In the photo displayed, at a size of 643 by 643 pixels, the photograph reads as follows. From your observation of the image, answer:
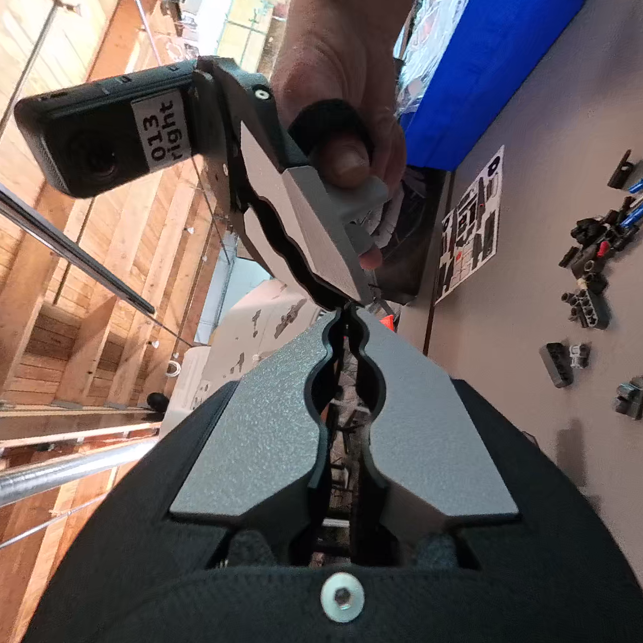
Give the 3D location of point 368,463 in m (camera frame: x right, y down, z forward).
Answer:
(0.010, 0.029, 0.070)

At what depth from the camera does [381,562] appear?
409 mm

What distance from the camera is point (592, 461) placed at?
0.194 m

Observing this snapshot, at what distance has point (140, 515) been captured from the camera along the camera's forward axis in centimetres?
6.3

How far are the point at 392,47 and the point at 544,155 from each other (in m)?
0.189

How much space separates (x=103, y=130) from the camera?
0.193m

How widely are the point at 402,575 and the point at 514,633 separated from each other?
0.050 ft

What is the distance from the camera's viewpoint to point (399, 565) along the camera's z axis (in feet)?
1.292

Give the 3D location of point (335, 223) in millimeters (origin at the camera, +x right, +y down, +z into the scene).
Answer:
(8, -40, 155)

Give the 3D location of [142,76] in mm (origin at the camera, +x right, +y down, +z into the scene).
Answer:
(-91, -126, 206)

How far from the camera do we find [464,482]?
0.065 m

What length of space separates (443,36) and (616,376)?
403 millimetres

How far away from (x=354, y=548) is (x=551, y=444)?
12.83 inches

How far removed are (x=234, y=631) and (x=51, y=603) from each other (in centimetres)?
2.9

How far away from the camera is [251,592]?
0.156 feet

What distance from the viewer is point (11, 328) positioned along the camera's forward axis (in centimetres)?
319.8

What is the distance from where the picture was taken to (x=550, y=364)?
0.237m
